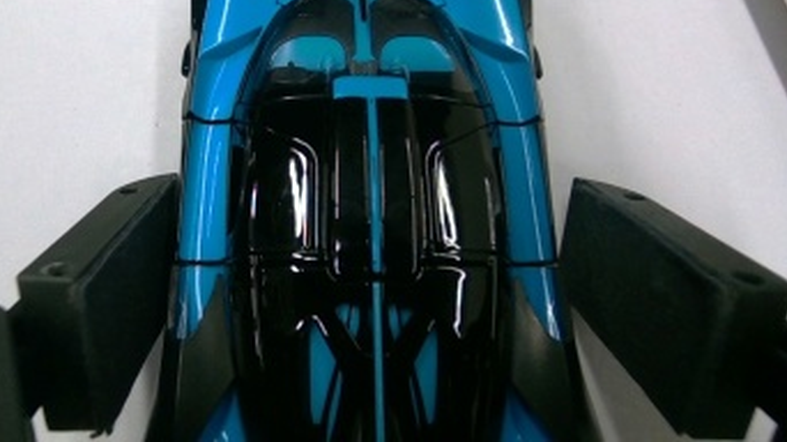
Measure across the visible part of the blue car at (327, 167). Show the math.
True span ≈ 5.5 cm
Opposite edges: (183, 166), (546, 169)
Apparent span = √((546 − 183)² + (169 − 166)²) = 363 px
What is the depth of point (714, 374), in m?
0.060
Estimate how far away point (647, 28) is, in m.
0.119
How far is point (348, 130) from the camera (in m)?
0.070
